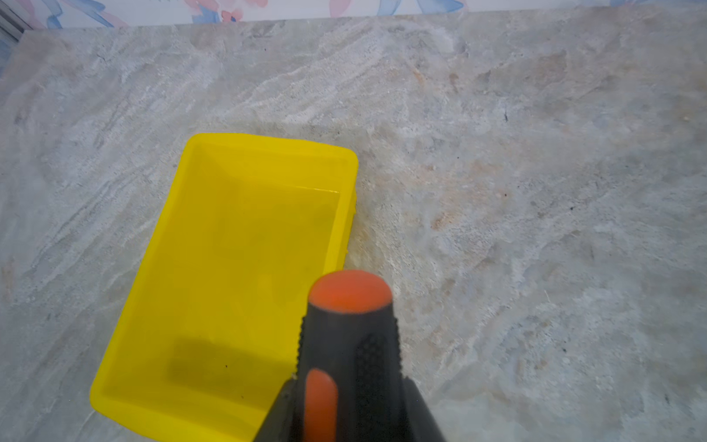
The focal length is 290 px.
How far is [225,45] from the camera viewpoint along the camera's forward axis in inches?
17.35

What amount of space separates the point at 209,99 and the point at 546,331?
47.4cm

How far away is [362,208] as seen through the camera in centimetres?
33.0

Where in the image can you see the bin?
(266, 143)

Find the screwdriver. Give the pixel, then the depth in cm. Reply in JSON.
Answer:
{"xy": [349, 329], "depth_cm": 6.8}

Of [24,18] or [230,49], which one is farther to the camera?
[24,18]

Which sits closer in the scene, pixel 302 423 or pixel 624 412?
pixel 302 423

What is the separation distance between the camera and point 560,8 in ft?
1.261

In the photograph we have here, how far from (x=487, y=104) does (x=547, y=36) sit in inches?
4.70

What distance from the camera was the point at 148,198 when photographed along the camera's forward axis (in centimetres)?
37.2

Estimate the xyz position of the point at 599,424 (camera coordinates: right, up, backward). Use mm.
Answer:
(203, -157, -244)

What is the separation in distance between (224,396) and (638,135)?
49.1cm

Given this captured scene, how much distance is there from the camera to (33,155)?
1.385 feet

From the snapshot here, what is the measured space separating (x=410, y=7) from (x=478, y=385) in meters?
0.449

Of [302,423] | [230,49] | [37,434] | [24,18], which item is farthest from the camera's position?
[24,18]

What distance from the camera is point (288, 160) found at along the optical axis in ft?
0.945

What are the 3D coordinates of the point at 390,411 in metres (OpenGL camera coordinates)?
(0.009, -0.043, -0.071)

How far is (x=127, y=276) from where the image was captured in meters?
0.341

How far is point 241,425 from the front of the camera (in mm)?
238
